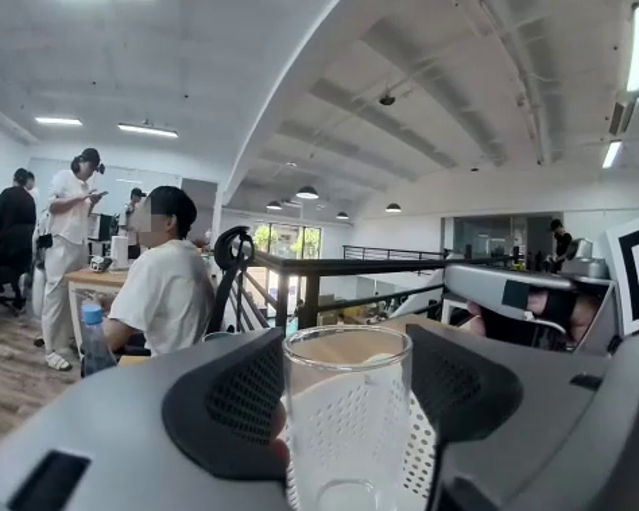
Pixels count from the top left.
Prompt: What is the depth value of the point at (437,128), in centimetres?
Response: Close to 351.6 centimetres.

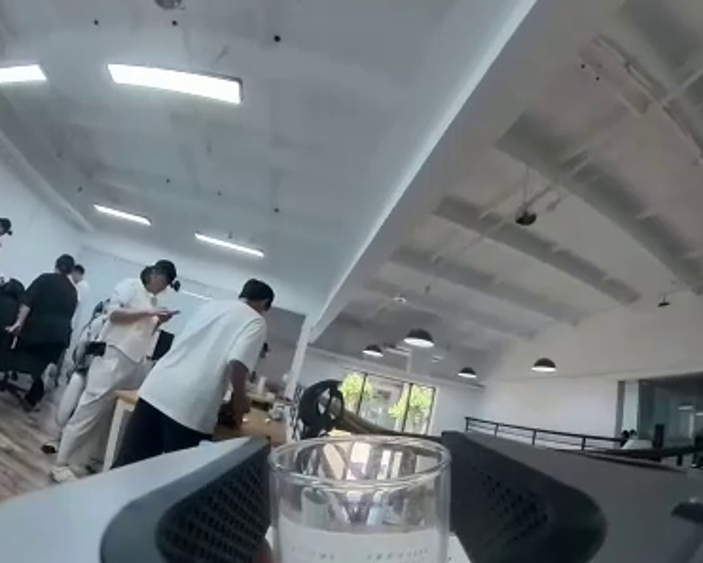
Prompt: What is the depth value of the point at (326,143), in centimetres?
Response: Close to 315.5 centimetres.

